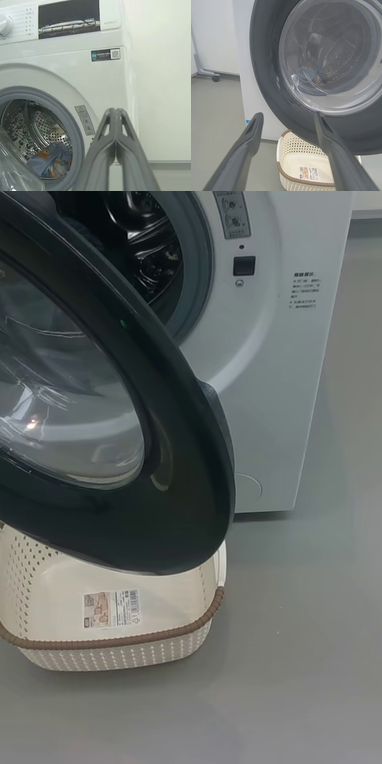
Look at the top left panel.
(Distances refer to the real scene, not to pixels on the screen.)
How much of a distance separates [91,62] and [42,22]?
0.404ft

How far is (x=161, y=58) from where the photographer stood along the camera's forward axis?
0.890m

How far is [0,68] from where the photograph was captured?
41.5cm

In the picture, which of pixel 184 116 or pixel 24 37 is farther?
pixel 184 116

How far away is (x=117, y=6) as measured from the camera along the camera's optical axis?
1.073ft

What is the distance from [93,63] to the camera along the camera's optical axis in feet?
1.165

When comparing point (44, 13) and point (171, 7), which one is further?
point (171, 7)

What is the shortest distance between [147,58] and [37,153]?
678 mm

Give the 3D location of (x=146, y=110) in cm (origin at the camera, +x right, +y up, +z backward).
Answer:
(28.5, -8.6, -96.6)

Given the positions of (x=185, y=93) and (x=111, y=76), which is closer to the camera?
(x=111, y=76)

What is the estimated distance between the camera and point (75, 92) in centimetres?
41.4

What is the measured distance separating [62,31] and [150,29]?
65.1cm

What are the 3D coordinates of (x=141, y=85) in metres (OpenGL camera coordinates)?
(0.250, 0.054, -0.941)

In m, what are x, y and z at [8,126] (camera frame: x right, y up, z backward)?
(-0.350, -0.125, -0.732)

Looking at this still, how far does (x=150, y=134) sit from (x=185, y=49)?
0.498m

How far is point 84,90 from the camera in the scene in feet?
1.237

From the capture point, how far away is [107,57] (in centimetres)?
34.6

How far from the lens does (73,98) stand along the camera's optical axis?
42.2 centimetres

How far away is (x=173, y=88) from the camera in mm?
914

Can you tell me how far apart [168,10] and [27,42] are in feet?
2.434

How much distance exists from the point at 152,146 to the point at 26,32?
35.36 inches
